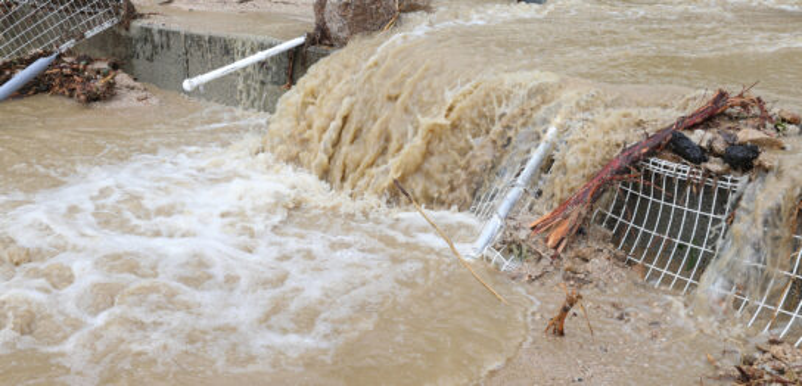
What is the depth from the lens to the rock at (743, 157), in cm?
292.8
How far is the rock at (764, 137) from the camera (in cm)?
299.4
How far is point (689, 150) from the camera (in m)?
3.07
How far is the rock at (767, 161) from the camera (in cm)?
285.2
